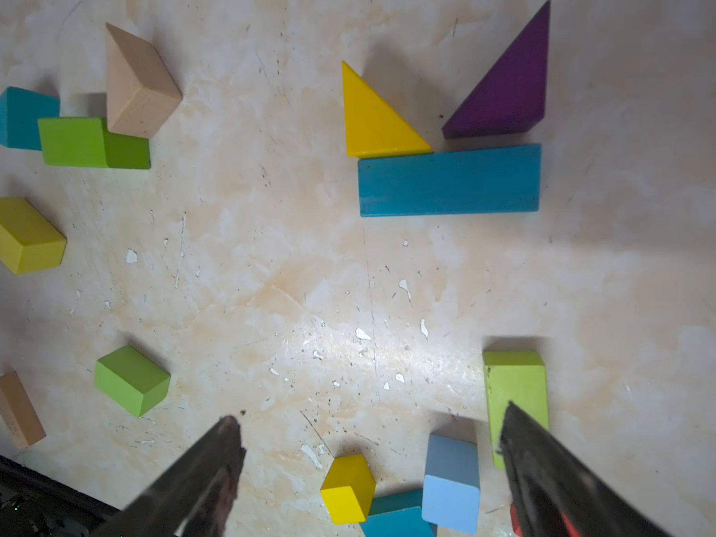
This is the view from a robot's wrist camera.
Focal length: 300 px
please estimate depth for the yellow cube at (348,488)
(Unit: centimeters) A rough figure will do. Roughly 20 centimeters
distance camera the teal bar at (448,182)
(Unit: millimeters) Roughly 150 millimeters
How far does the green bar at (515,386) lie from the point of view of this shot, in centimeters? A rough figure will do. Roughly 16 centimeters
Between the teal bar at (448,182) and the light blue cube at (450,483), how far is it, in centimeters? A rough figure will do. Roughly 15 centimeters
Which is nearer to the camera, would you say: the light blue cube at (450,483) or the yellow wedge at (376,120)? The yellow wedge
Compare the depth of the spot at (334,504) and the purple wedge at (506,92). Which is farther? The spot at (334,504)
